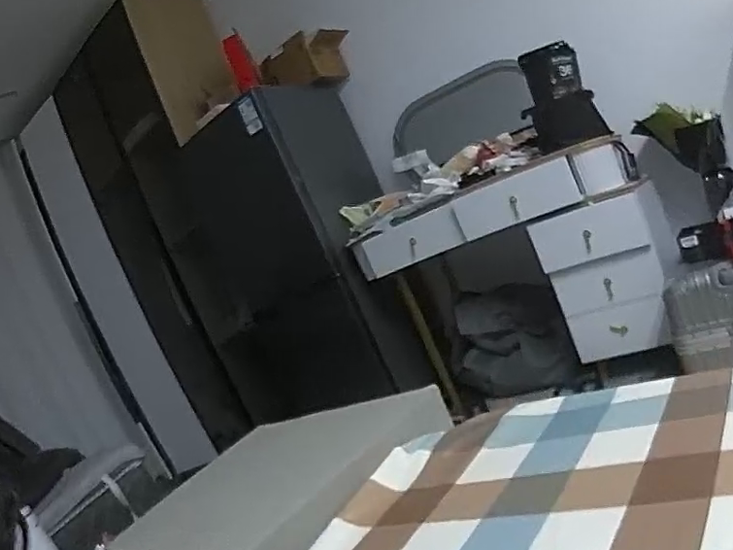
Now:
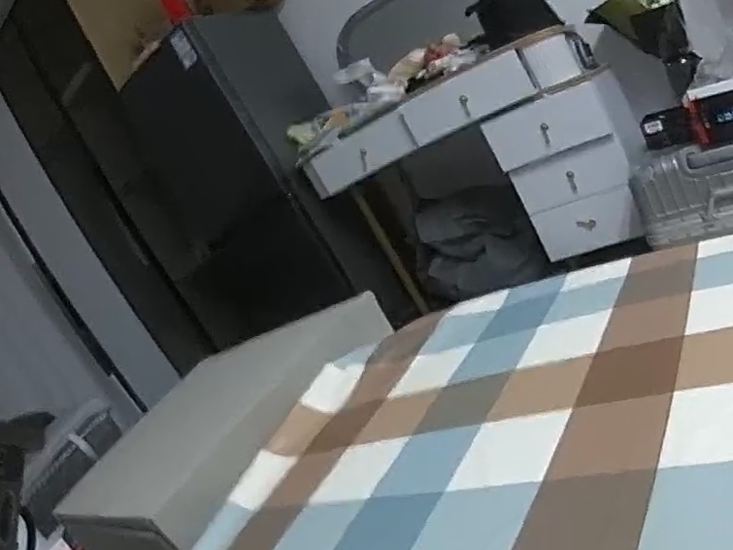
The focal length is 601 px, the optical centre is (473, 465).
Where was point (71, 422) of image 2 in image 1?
[104, 464]
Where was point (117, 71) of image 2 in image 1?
[182, 127]
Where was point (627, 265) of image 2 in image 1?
[670, 385]
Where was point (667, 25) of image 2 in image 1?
[708, 140]
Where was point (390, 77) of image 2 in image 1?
[445, 170]
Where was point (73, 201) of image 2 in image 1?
[122, 248]
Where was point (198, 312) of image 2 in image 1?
[234, 378]
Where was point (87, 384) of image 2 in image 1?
[115, 429]
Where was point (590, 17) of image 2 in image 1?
[637, 128]
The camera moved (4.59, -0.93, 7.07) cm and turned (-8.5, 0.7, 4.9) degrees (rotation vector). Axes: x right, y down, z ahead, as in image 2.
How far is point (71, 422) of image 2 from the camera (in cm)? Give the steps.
In image 1: (104, 464)
Lens distortion: too large to triangulate
Depth ≈ 163.6 cm
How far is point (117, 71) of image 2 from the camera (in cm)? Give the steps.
In image 1: (182, 127)
Lens distortion: too large to triangulate
Depth ≈ 165.6 cm
